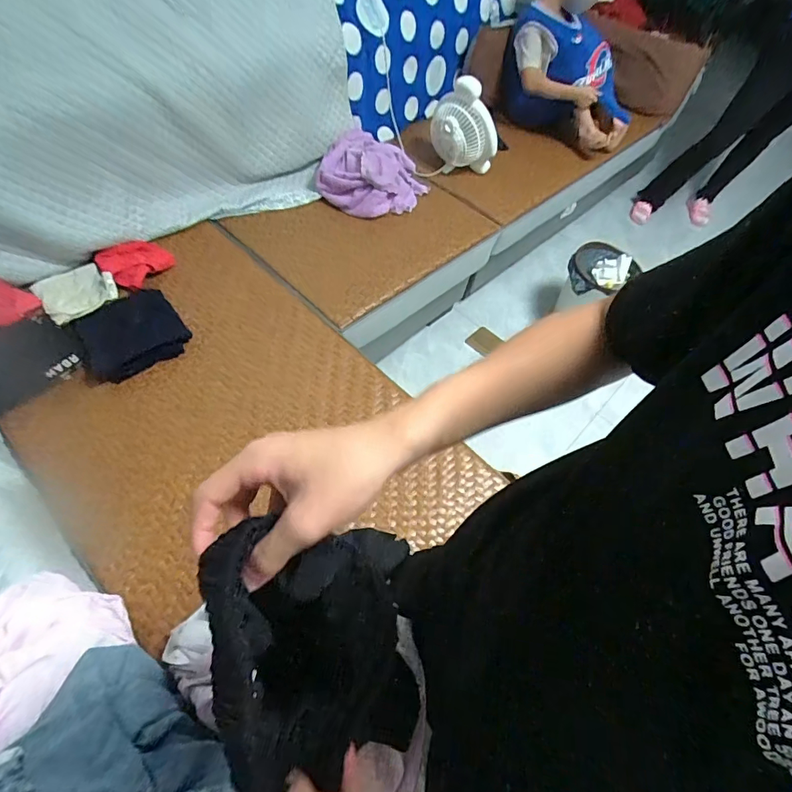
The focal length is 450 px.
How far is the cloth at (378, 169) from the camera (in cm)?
142.4
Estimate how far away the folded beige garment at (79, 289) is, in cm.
108.2
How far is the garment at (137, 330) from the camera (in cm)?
102.3
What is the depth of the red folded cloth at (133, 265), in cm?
113.9
